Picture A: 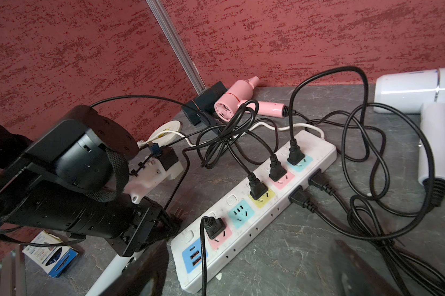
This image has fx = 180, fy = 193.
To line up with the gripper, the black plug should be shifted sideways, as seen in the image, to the left.
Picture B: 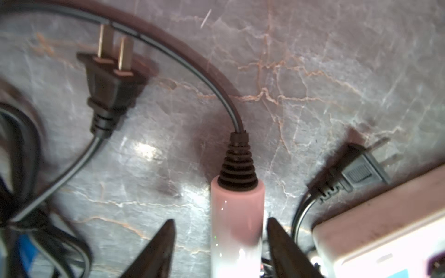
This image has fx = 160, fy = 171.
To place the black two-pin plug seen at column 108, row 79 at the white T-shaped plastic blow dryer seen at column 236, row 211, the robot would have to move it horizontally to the right in the image.
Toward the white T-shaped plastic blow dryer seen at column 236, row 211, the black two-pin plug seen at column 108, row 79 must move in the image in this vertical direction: down.
